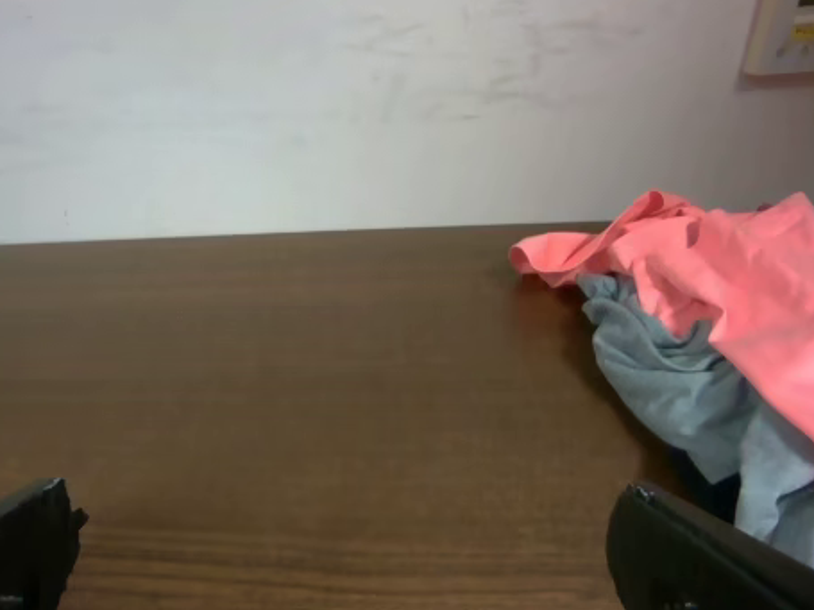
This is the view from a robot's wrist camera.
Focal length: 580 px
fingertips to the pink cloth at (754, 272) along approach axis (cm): 26
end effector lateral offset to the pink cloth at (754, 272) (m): right: 0.25
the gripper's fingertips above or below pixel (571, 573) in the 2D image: above
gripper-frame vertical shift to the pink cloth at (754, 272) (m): down: 0.06
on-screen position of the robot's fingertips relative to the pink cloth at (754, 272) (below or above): below
